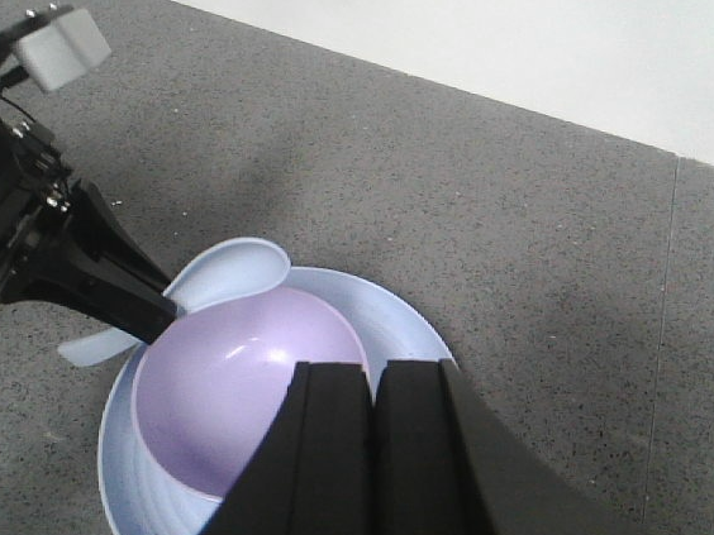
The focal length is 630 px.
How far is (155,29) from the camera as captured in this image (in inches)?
26.08

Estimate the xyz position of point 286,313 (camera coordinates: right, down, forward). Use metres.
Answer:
(-0.045, 0.030, 0.414)

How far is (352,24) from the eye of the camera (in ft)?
2.06

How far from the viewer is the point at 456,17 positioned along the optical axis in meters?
0.58

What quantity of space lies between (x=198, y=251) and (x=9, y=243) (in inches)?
8.61

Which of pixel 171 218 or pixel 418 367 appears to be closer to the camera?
pixel 418 367

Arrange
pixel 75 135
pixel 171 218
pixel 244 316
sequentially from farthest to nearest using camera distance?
pixel 75 135, pixel 171 218, pixel 244 316

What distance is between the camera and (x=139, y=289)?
33.0 cm

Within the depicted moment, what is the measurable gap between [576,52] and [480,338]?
11.24 inches

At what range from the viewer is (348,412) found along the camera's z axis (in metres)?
0.10

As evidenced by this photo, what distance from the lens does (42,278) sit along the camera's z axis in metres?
0.30

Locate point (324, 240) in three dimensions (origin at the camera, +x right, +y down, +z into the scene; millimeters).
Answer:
(-25, -21, 507)

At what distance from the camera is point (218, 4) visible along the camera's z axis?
0.68 meters

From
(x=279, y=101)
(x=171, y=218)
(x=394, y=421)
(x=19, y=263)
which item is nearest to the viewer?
(x=394, y=421)

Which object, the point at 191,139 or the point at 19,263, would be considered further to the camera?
the point at 191,139

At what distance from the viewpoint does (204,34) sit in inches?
26.08

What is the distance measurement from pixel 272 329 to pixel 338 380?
319 mm

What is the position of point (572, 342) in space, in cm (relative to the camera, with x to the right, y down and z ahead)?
(15.9, 5.5, 46.5)

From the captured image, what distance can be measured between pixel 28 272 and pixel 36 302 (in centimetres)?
19.0

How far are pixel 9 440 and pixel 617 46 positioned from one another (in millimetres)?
549

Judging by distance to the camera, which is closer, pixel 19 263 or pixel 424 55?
pixel 19 263

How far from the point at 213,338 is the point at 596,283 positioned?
29.8 cm

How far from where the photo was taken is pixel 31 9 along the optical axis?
0.67 m
